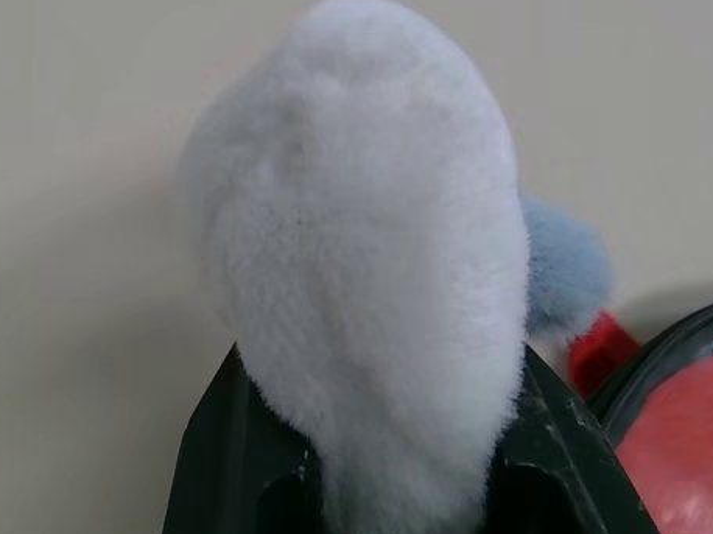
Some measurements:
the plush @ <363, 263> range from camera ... 61mm
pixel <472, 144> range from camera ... 65mm
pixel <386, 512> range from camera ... 63mm
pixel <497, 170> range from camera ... 66mm
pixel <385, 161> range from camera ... 62mm
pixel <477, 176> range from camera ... 64mm
